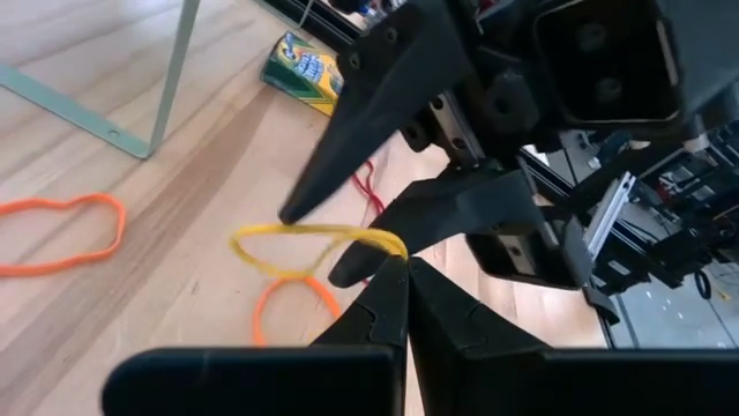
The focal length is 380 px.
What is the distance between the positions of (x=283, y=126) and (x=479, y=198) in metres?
0.256

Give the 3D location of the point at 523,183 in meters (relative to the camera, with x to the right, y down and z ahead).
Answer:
(0.056, -0.010, 0.138)

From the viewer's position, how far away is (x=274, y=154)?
1.051 ft

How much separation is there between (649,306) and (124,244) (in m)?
3.196

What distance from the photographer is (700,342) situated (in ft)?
8.669

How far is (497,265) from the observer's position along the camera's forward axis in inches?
7.75

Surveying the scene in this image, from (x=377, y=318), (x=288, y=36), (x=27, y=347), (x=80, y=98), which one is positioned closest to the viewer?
(x=377, y=318)

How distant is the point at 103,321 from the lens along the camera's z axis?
182 mm

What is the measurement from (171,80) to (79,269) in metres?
0.114

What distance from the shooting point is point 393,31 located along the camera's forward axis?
5.01 inches

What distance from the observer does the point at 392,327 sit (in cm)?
6.6

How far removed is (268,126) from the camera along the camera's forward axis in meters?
0.339

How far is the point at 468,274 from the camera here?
36.7 centimetres

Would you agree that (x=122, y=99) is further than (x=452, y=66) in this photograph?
Yes

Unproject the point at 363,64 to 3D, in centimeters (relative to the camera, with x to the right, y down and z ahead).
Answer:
(-0.4, -5.7, 14.5)

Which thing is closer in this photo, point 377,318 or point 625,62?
point 377,318

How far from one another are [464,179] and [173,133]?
0.748ft
